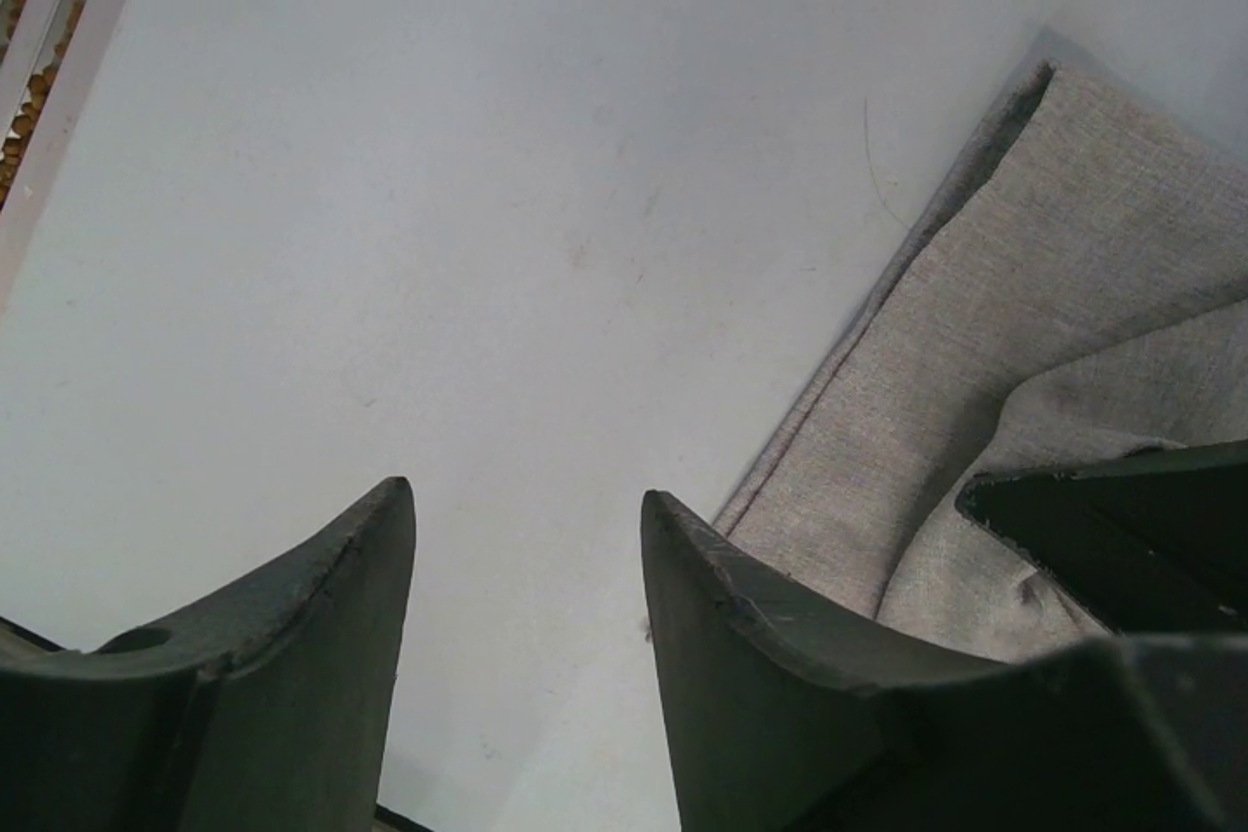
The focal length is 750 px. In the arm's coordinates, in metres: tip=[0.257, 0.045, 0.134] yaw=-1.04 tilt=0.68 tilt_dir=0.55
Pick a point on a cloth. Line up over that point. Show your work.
Cloth: at (1084, 241)
Going straight down, the gripper lands at: (530, 401)
Offset right in the picture ≈ 0.191 m
Offset up in the picture ≈ 0.055 m
Picture right, in the arm's axes = (cos(yaw), sin(yaw)) = (cos(-1.04), sin(-1.04)) = (0.506, -0.862)
Picture up, in the arm's axes = (-sin(yaw), cos(yaw)) = (0.862, 0.506)
Move = offset right × picture right + offset up × picture up = 0.191 × (0.506, -0.862) + 0.055 × (0.862, 0.506) = (0.144, -0.137) m
Target = tip + move = (0.257, 0.045) + (0.144, -0.137) = (0.401, -0.092) m
Length of the move = √(0.144² + (-0.137)²) = 0.199 m
Lined up already (within 0.02 m)? 0.199 ≥ 0.02, so no
